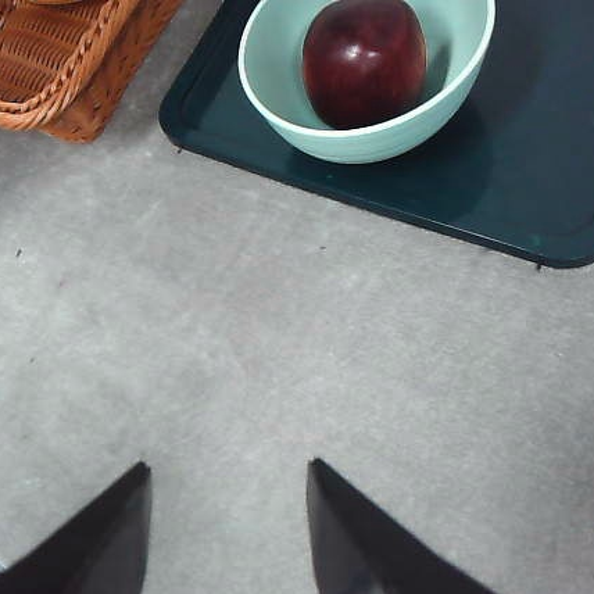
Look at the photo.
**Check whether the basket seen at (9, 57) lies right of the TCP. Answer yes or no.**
No.

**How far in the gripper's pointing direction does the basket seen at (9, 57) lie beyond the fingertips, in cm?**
Roughly 39.8 centimeters.

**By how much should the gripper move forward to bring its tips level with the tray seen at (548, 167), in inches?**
Roughly 8.1 inches.

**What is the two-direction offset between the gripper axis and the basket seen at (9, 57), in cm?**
The gripper should go 15.9 centimeters left and 9.2 centimeters up.

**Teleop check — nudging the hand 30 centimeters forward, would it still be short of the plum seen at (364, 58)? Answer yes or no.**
No.

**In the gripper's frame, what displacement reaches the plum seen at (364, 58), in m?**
The hand-frame displacement from the fingertips to the plum seen at (364, 58) is 0.063 meters right, 0.085 meters up and 0.212 meters forward.

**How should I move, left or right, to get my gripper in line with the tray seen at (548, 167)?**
From what I can see, right.

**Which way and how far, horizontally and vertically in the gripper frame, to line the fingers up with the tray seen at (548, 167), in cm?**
To center the tray seen at (548, 167) on the tool axis, the gripper moves 15.4 centimeters right and 3.6 centimeters up.

